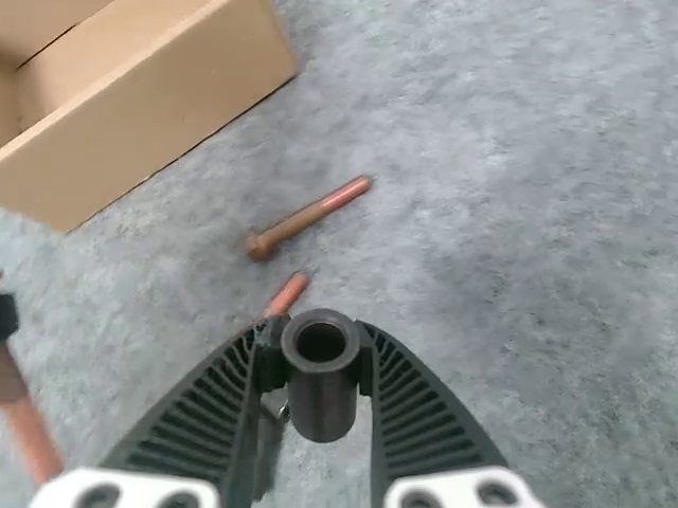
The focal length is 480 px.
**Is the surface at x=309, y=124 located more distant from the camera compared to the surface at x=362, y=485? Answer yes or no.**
yes

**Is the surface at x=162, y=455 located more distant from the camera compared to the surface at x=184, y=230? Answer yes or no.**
no

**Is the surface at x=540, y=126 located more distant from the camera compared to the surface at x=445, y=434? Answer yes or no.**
yes

